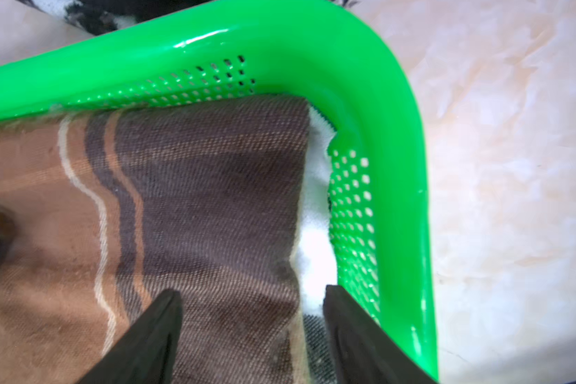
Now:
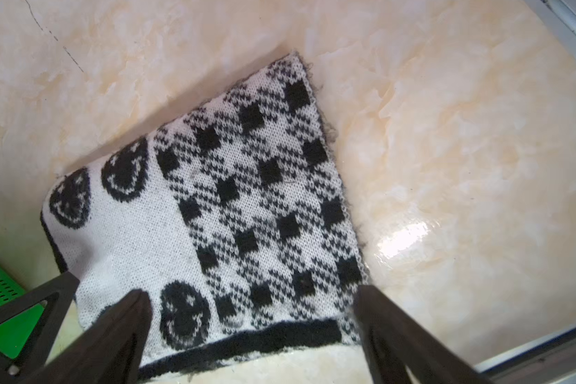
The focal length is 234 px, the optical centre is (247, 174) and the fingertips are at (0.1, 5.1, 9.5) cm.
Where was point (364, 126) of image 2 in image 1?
[497, 75]
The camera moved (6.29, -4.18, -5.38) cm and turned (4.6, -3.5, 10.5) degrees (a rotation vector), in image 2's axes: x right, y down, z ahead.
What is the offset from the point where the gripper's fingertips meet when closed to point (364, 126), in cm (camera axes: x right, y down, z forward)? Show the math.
Same point in image 1: (497, 75)
Lens distortion: small
With the camera's turn undone = (497, 75) rotated by (-4.6, 3.5, -10.5) degrees = (497, 45)
Shift in x = 497 - 364 = 133 px
Pixels from centre = 497 - 247 = 250 px
Depth = (focal length * move right - pixels from centre * move ahead) / shift = (234 * 6.29 - 250 * (-5.38)) / 133 = (1471.86 - (-1345)) / 133 = 2816.86 / 133 = 21.2 cm
Right of the camera: about 10.7 cm
Down from the camera: about -4.0 cm
Offset = (right, down, depth) - fingertips = (10.7, -4.0, 21.2) - (0.1, 5.1, 9.5) = (10.6, -9.1, 11.7) cm
Between the fingers? no
